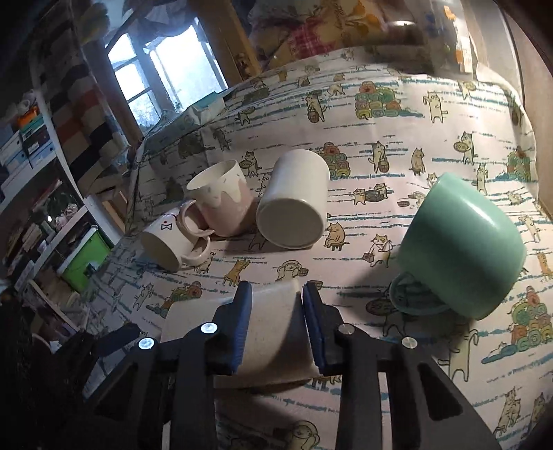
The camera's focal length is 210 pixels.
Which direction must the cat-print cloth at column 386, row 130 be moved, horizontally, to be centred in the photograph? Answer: left
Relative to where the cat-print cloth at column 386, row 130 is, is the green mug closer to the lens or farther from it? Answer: closer
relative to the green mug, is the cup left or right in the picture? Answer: left
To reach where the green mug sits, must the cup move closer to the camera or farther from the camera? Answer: closer
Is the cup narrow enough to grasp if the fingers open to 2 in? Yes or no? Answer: no
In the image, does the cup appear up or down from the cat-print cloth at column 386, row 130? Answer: down
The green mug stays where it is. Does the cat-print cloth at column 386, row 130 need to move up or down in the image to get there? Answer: down
